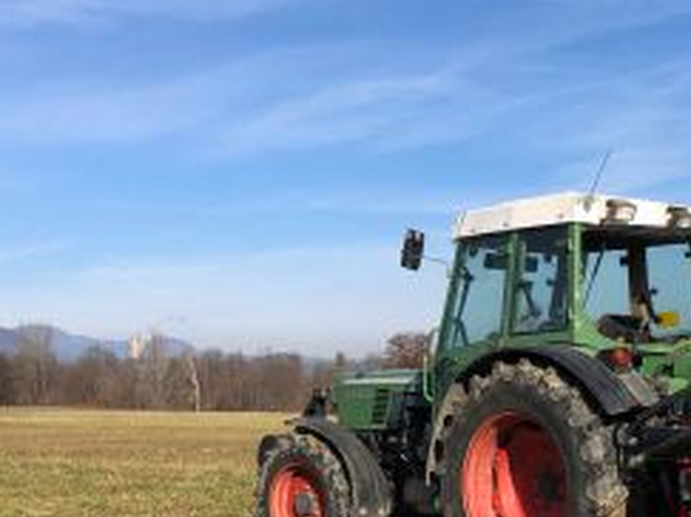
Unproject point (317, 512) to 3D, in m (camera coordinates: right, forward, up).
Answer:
(-0.20, 8.92, -1.83)

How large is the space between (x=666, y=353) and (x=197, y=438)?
29653 millimetres

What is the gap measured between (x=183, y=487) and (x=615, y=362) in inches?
379

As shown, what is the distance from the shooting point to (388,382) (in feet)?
29.9

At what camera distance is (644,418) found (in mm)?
6507

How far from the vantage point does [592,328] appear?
7.44m

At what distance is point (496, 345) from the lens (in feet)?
25.7

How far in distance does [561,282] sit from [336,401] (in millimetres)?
2694

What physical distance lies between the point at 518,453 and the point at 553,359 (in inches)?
29.1

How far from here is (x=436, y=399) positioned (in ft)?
27.1

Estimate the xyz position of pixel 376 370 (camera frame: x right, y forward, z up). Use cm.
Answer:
(26, 1012, -91)

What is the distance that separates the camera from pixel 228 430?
4543 cm

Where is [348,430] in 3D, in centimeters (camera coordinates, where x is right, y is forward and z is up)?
(2, 910, -126)

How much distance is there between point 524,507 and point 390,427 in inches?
66.5

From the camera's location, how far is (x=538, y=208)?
773 centimetres

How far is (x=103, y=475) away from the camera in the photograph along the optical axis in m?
17.6

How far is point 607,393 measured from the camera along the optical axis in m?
6.65
